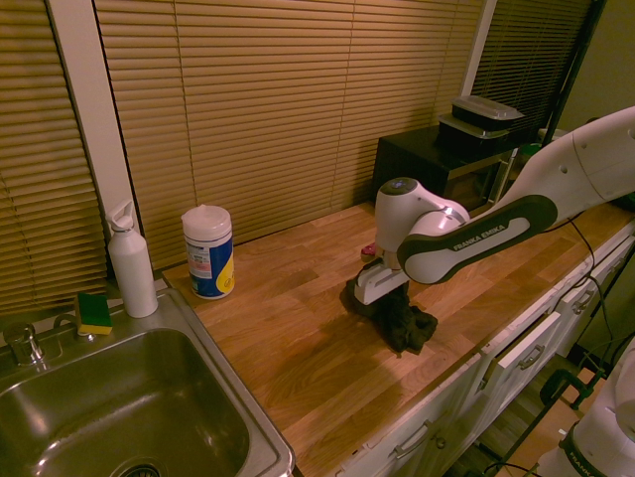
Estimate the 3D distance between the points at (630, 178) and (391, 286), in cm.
46.7
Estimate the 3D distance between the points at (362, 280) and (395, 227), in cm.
14.1
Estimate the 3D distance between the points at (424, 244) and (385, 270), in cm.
18.6
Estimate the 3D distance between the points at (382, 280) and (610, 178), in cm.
43.9
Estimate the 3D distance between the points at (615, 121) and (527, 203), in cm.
14.1
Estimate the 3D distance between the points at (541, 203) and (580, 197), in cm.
5.2
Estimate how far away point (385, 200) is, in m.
0.732
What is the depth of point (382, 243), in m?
0.795
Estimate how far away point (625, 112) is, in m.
0.502
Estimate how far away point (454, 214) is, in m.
0.704
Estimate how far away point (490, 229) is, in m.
0.581
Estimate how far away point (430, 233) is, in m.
0.663
